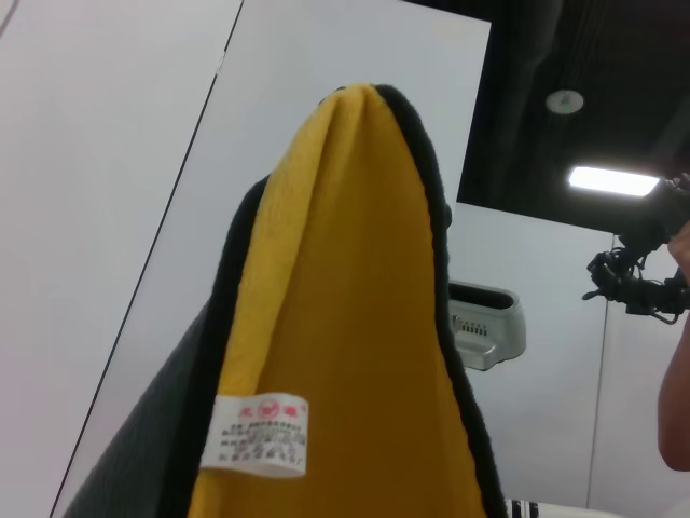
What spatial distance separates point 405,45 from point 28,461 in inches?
30.47

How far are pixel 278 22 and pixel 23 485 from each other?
0.736 metres

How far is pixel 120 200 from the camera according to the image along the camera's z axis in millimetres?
788

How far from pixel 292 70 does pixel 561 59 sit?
3.103 metres

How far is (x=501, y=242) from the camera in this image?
159.0 centimetres

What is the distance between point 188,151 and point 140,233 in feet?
0.521

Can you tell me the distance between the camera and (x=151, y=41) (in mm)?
784

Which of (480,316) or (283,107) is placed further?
(283,107)

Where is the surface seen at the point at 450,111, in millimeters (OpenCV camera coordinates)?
(168, -226, 989)

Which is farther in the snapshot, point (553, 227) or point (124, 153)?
point (553, 227)

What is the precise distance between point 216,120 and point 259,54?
13.4 cm

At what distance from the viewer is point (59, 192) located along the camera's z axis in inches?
26.27

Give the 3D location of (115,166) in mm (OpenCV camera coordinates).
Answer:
(-257, -110, 765)

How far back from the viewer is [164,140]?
2.866ft

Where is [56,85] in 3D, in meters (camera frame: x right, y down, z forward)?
(-0.264, -0.165, 0.622)

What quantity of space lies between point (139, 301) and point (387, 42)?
548 mm

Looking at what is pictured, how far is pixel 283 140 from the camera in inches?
37.54

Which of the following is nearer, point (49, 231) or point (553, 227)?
point (49, 231)

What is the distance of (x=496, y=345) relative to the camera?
45.5 centimetres

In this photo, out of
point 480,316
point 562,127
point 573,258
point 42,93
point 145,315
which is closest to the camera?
point 480,316

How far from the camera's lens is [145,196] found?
84.8 cm

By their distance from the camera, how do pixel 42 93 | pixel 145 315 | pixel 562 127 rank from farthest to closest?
pixel 562 127 → pixel 145 315 → pixel 42 93

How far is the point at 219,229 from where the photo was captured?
890 millimetres
